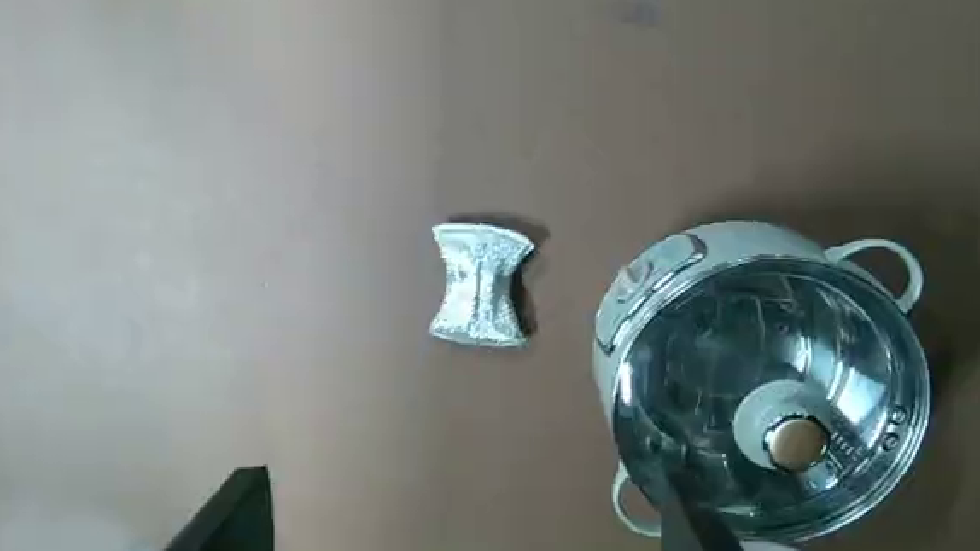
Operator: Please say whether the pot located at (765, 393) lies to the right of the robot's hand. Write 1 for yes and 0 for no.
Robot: 1
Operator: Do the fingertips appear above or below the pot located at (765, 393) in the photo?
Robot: below
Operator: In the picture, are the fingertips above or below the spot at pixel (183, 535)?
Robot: above
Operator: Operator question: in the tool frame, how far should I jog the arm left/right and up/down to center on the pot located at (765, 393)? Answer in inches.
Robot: right by 7.4 inches and down by 3.5 inches
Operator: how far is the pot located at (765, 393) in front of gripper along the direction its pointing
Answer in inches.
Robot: 11.9 inches
